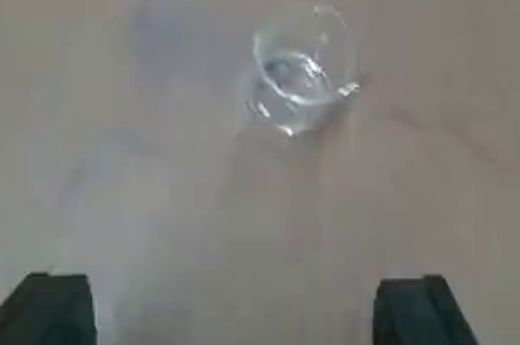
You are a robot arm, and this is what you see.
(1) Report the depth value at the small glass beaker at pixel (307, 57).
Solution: about 364mm
